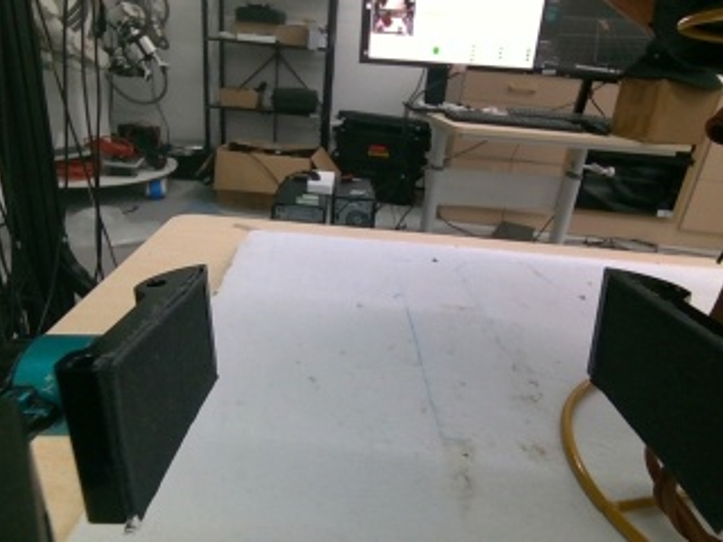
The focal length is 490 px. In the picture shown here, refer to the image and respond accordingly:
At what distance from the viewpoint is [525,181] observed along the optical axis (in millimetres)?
2135

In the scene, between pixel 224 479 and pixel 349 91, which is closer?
pixel 224 479

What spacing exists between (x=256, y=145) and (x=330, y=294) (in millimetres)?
2807

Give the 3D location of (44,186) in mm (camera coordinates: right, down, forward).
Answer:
(-725, -194, 1104)

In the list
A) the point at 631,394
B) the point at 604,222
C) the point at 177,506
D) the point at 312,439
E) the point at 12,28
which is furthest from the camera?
the point at 604,222

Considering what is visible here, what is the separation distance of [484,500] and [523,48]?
6.140 feet

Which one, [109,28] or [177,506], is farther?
[109,28]

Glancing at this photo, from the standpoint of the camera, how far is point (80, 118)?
2.610 m

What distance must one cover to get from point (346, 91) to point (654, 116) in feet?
6.994

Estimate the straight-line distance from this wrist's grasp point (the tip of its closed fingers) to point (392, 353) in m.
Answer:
0.183

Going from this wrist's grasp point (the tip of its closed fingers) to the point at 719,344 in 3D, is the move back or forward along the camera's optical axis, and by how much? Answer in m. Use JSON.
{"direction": "back", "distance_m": 0.044}

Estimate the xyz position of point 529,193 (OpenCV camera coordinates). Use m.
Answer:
(0.738, -0.343, 2.160)

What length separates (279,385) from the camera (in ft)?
0.830

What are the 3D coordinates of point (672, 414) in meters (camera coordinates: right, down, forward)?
(0.050, 0.023, 0.079)

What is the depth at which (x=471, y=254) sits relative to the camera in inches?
18.11

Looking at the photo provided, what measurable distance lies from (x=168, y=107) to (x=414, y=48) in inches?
85.24

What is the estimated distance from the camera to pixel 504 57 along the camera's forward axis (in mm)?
1762

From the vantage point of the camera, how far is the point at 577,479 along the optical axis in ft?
0.696

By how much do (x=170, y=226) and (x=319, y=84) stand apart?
3.086 meters

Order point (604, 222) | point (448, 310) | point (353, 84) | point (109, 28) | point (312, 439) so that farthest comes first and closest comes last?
point (353, 84) > point (604, 222) > point (109, 28) > point (448, 310) > point (312, 439)

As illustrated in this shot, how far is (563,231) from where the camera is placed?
7.058 feet

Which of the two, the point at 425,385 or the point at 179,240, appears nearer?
the point at 425,385

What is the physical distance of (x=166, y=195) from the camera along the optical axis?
9.431 ft

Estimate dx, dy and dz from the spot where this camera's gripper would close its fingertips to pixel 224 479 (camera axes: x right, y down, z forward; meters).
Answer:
(-0.063, 0.076, 0.081)

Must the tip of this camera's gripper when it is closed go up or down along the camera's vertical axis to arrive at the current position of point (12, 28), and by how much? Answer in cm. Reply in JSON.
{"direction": "up", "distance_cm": 50.2}

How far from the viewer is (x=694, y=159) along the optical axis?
2.763 m

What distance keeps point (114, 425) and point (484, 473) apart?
0.603ft
